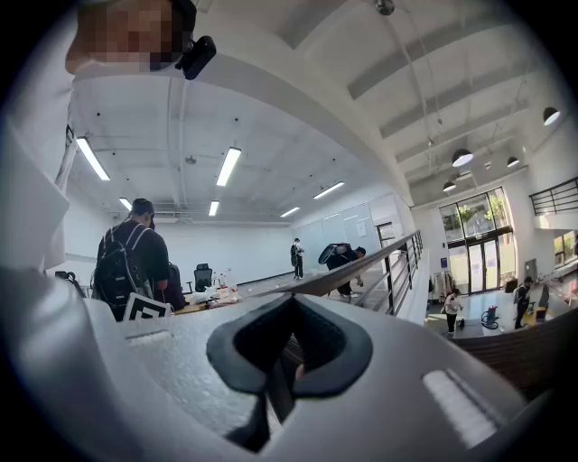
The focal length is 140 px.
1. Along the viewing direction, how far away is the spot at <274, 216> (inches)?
248.6 in or so.
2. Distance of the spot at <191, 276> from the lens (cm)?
It's about 415.2 cm away.
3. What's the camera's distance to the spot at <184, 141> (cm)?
Somewhere near 212.9 cm.
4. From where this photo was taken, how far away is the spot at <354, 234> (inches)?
The spot at <354, 234> sits about 178.7 in away.
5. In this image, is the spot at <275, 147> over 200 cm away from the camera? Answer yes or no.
yes
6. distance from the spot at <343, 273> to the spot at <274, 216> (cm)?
roughly 584.8 cm
